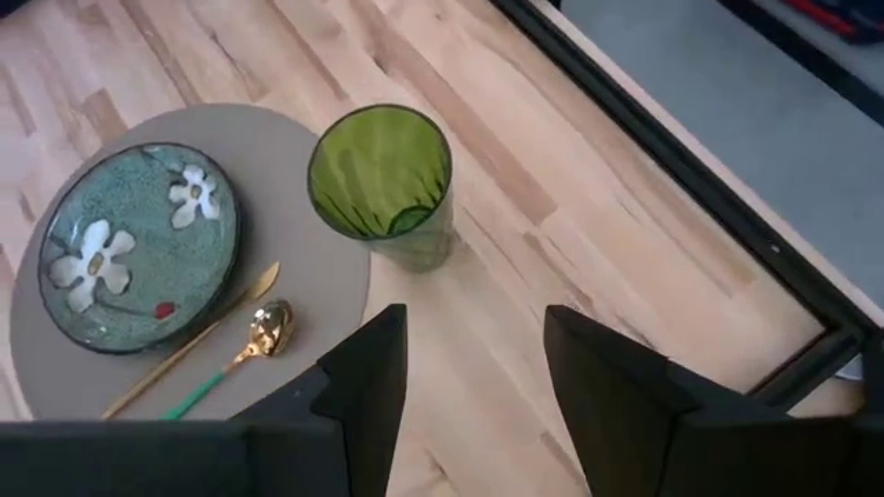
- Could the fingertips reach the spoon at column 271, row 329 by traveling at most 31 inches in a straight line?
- Yes
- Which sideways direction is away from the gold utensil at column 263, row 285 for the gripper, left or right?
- Right
